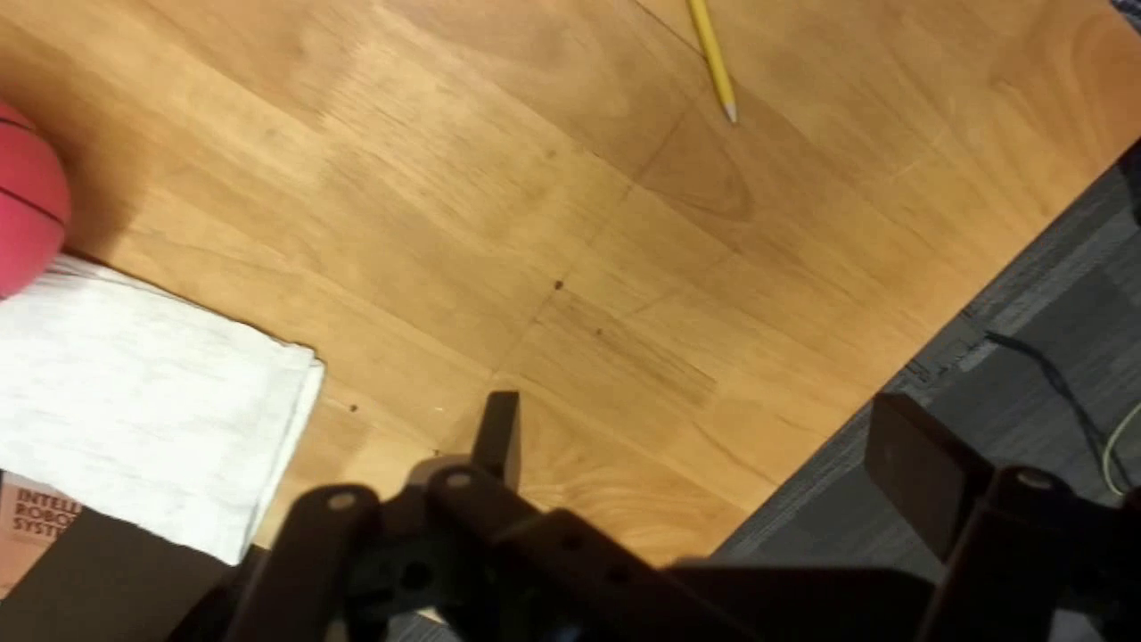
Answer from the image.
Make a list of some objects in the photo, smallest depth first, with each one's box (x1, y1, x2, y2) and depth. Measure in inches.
- red ball: [0, 102, 71, 299], 12.4 in
- yellow pencil: [688, 0, 738, 123], 13.9 in
- white cloth: [0, 257, 324, 564], 16.6 in

